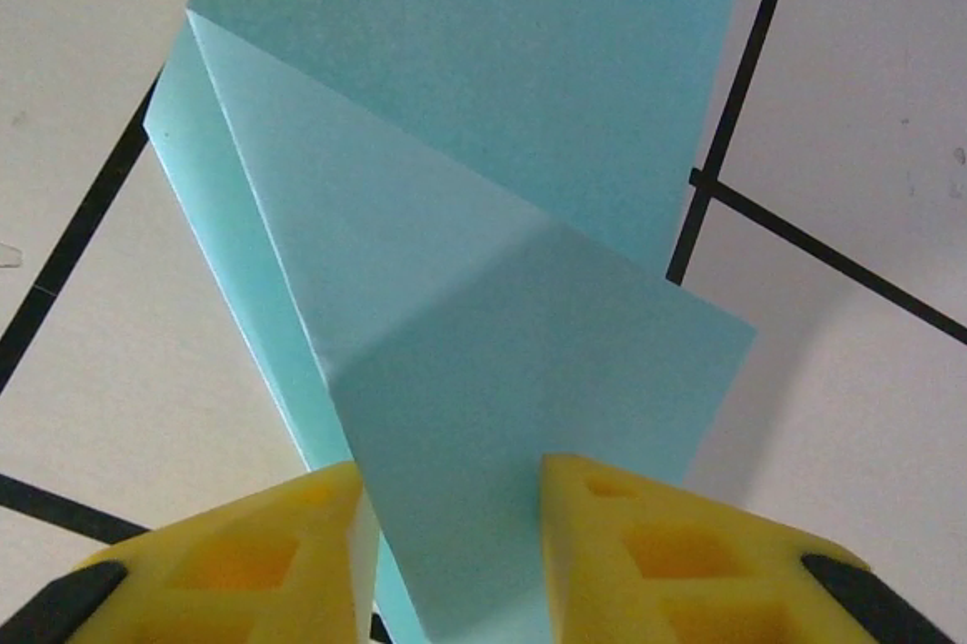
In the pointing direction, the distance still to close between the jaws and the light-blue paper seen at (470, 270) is 7 mm.
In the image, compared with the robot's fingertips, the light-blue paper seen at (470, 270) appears higher.
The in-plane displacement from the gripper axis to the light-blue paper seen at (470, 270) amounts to 2 mm to the right and 32 mm up.
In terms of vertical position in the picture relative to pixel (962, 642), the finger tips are further up.
